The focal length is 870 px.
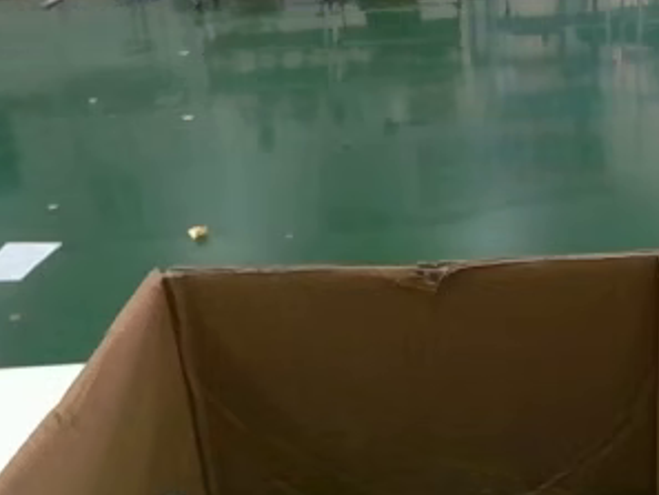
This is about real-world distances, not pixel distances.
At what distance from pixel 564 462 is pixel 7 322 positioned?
7.524ft

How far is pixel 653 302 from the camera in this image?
1.266 feet

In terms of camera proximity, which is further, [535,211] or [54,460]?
[535,211]

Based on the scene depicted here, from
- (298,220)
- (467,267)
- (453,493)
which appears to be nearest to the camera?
(467,267)

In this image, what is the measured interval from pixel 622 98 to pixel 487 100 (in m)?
0.586

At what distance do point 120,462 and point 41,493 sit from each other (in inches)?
2.19

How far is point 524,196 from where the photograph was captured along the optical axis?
9.192 feet

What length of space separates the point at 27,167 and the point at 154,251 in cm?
104.8

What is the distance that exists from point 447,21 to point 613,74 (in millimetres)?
1491

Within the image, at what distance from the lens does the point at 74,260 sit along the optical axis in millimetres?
2785

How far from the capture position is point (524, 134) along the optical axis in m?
3.303

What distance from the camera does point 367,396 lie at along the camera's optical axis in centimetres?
42.8

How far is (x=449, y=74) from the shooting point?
13.528 ft

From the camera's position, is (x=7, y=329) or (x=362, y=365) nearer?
(x=362, y=365)

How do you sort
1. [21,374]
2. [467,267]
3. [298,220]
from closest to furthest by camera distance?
[467,267] → [21,374] → [298,220]

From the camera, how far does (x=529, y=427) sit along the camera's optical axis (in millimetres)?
423

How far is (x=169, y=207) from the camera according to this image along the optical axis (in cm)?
305.9

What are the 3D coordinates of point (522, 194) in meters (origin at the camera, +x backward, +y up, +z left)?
(-2.821, 0.174, -0.637)

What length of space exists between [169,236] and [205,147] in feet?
2.549

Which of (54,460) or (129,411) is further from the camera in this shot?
(129,411)

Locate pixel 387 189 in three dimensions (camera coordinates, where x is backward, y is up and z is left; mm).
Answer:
(-2985, 199, -202)

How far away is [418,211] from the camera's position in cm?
279.1

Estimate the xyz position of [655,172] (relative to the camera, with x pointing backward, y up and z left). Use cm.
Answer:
(-286.6, 25.4, -111.9)
